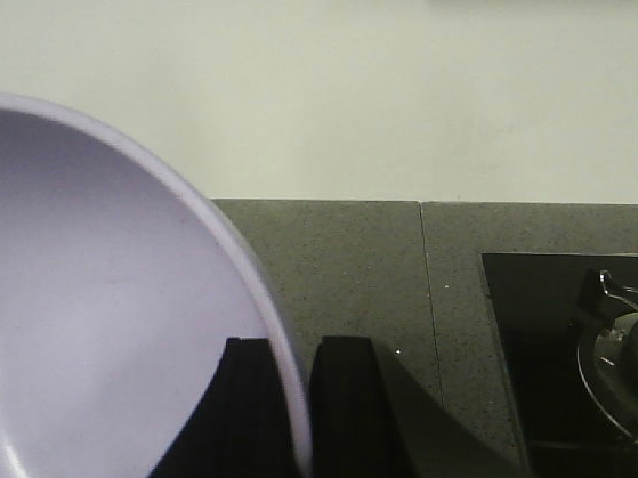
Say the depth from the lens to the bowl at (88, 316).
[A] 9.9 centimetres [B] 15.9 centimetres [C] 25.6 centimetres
B
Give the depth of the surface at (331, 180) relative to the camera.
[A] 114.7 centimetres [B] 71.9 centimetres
B
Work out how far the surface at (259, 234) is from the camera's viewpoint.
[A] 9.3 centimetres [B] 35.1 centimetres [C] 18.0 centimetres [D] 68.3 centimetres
D
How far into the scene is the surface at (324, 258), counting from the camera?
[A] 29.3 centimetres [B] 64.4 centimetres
B
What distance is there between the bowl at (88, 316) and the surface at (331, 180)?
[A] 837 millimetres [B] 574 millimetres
B
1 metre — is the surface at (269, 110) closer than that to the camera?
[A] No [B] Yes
B
